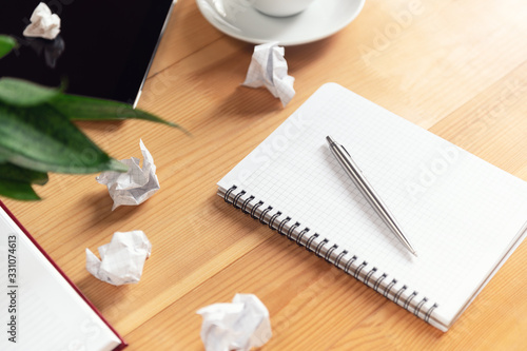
is the silver ballpoint pen thinner than 2.2 cm across
=> Yes.
The silver ballpoint pen or the white spiral binding bigger?
=> The white spiral binding.
how wide would u say the white crumpled paper at (x=132, y=180) is
=> Approx. 5 cm.
Tell me which of the white spiral binding and the green leaf at (x=101, y=110) is more distant from the lens.
=> The white spiral binding.
